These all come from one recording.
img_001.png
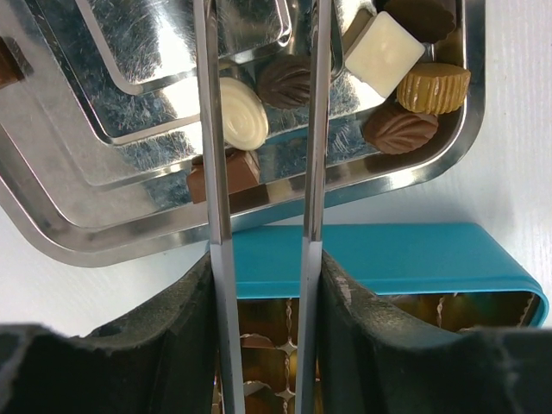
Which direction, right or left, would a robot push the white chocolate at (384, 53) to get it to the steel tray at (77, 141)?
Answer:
left
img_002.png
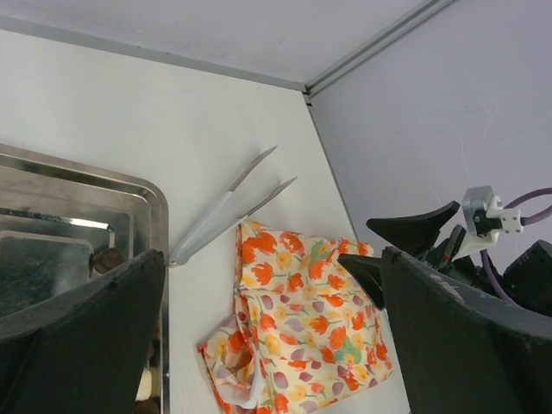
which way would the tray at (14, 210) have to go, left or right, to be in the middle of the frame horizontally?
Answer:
right
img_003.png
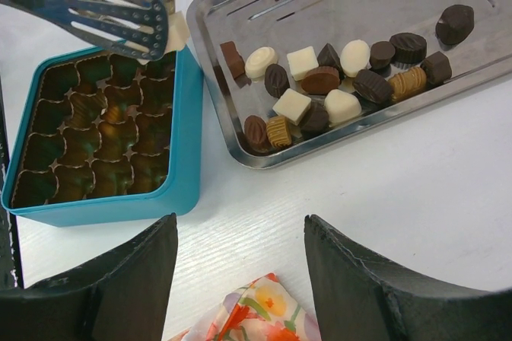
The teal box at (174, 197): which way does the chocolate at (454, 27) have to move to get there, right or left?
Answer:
left
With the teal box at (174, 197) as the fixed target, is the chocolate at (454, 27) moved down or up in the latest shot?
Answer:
down
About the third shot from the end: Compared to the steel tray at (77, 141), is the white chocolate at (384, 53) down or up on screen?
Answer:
up
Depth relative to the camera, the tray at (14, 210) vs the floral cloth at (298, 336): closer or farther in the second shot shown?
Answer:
closer
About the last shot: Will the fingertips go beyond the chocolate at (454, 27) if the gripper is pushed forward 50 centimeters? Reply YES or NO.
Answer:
YES
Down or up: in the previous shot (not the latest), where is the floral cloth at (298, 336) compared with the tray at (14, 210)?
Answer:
down
